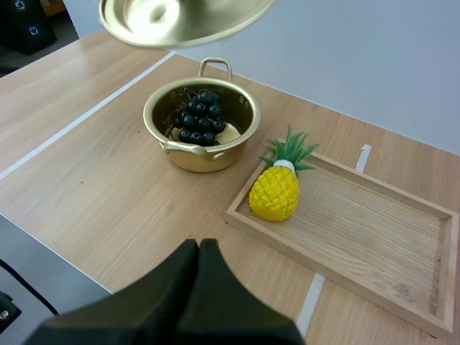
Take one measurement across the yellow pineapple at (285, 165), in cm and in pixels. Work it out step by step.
Real size ≈ 12.0 cm
Endpoints: (262, 217), (300, 133)
Size in pixels = √((300 - 262)² + (217 - 133)²) = 92 px
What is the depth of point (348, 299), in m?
0.312
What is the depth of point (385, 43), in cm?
40.4
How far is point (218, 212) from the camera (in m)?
0.377
